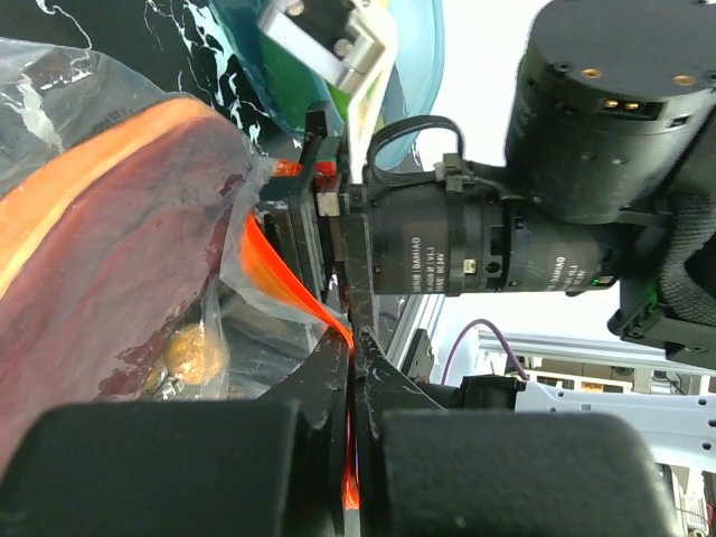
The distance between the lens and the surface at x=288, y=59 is 254 millimetres.
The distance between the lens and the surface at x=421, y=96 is 381 millimetres.
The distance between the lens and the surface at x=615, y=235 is 175 millimetres.
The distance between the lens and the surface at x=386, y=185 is 189 millimetres.
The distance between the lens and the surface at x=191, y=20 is 254 millimetres.
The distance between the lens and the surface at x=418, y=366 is 569 millimetres.
